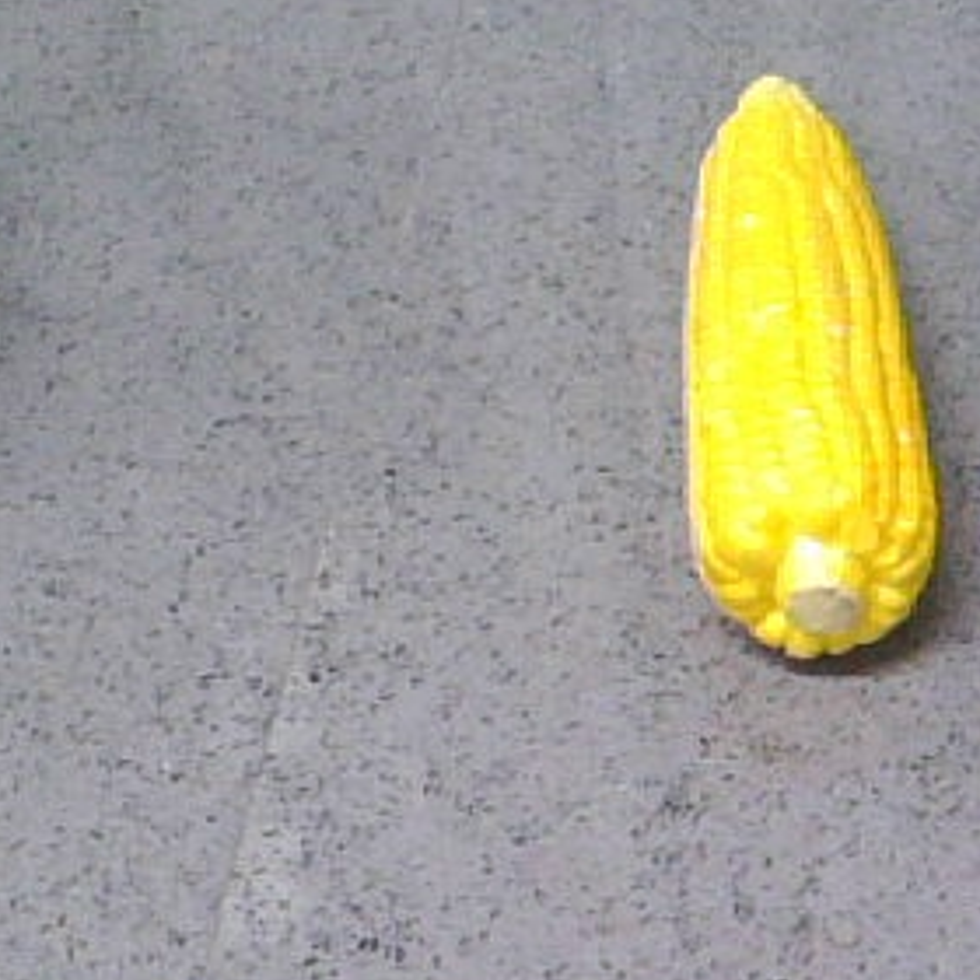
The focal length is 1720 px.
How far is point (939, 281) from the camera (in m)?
0.438
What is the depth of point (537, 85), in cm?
49.9
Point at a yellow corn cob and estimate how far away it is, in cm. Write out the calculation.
Position in the image: (806, 435)
Endpoints: (687, 370), (911, 364)
Span in the image = sqrt((911 - 687)**2 + (370 - 364)**2) = 224 px
Physical span ~ 4.7 cm
Distance = focal length * physical span / span in the image = 1720 * 4.7 / 224 = 36.1 cm
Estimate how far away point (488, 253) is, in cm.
45.0
